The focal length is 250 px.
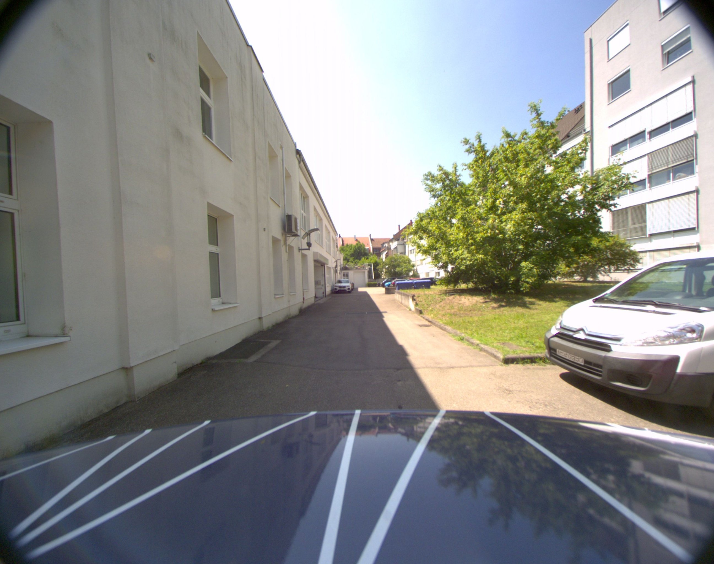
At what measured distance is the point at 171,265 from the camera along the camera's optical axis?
427 cm

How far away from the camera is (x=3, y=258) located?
8.36ft

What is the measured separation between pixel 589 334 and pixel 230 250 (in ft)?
23.3

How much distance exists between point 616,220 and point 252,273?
88.9ft

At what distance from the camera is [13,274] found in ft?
8.45

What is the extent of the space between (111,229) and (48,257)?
2.29 ft

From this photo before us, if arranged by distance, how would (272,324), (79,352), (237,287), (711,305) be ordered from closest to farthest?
(79,352), (711,305), (237,287), (272,324)

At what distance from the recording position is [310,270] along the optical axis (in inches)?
667

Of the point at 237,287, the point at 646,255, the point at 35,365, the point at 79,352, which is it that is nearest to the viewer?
the point at 35,365

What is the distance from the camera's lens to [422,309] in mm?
11334

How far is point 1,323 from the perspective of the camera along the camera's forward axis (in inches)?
100

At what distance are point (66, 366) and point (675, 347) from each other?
20.8 feet

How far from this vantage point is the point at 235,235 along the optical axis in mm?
6490

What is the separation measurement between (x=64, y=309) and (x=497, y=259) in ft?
42.7

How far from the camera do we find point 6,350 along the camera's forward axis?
2.54 metres

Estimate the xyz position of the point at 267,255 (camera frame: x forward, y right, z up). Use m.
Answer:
(8.53, -3.08, 0.98)

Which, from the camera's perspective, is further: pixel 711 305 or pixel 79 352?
pixel 711 305

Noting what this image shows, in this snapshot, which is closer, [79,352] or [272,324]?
[79,352]

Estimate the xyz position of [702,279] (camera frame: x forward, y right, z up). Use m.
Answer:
(3.78, 5.18, 0.08)

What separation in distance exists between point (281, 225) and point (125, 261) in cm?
747

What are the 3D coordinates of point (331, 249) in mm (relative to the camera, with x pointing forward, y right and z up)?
(30432, -3289, 4250)

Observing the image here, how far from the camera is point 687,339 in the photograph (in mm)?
2473

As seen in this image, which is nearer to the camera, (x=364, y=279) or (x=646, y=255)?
(x=646, y=255)
